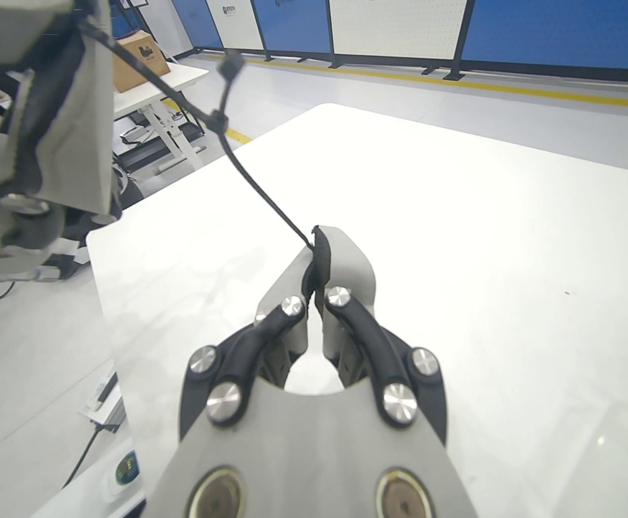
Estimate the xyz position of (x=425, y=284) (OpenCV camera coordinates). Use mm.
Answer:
(120, 27, 233)

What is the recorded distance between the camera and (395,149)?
0.362m

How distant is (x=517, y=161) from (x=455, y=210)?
130mm

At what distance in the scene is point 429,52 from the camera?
1770mm

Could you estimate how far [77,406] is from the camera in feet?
3.136

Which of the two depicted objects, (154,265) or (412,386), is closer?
(412,386)

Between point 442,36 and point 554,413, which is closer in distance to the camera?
point 554,413

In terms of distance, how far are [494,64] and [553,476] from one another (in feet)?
8.198

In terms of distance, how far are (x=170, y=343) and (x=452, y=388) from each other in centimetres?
28.4

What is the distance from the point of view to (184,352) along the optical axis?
26.1 centimetres

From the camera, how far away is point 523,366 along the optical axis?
7.03 inches

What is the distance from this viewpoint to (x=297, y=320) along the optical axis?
0.082 meters

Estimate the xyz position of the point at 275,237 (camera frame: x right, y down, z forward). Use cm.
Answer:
(-5.1, -3.2, 31.6)

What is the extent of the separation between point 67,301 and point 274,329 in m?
1.715

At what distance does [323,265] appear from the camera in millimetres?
106

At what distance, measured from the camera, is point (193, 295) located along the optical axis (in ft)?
0.976

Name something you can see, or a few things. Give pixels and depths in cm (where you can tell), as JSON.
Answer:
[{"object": "cardboard box", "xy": [142, 55]}, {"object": "smooth white table", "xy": [448, 218], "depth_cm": 26.6}, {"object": "zip tie", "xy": [256, 189]}, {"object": "side table", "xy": [189, 74], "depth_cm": 116.5}]

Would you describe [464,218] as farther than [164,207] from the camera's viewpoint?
No
